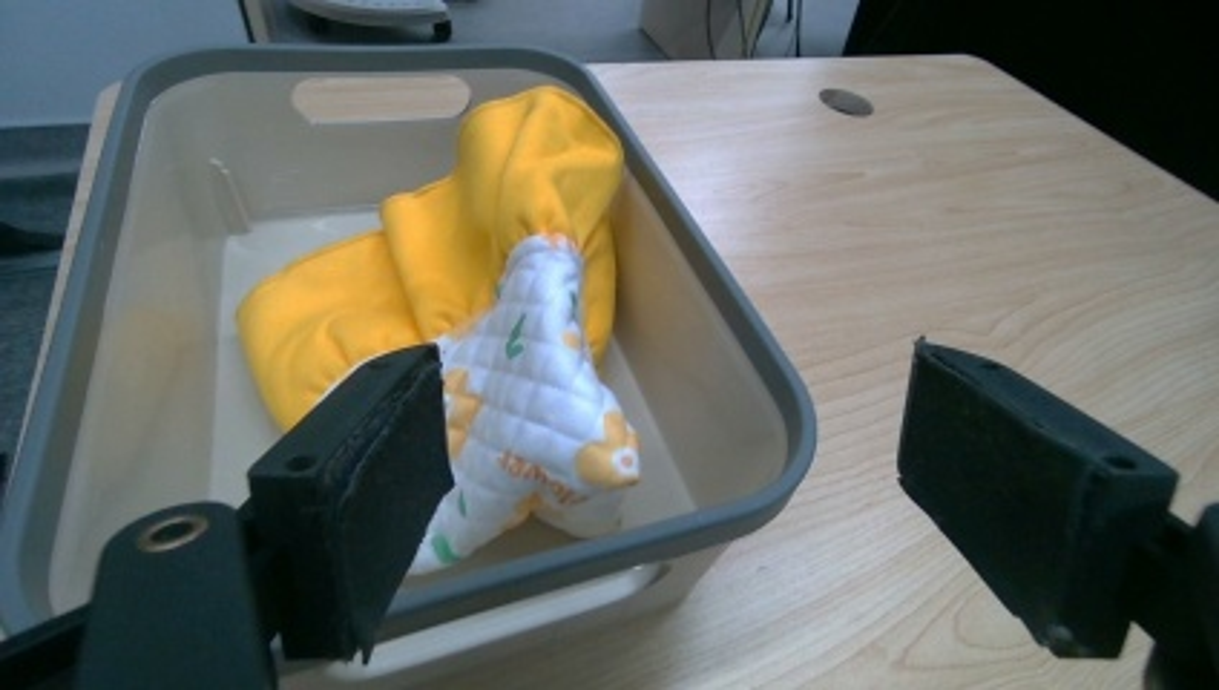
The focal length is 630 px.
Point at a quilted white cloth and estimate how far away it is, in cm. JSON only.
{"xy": [544, 447], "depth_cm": 17.8}
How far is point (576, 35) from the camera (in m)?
1.591
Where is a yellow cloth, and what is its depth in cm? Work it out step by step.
Position in the image: (395, 286)
Opposite edges: (248, 294), (607, 214)
Apparent size = √((607 − 248)² + (294 − 214)²) = 368 px
Actual size ≈ 15.2 cm
Depth = focal length × actual size / apparent size = 630 × 15.2 / 368 = 26.0 cm
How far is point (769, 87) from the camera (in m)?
0.542
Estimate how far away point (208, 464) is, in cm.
23.3
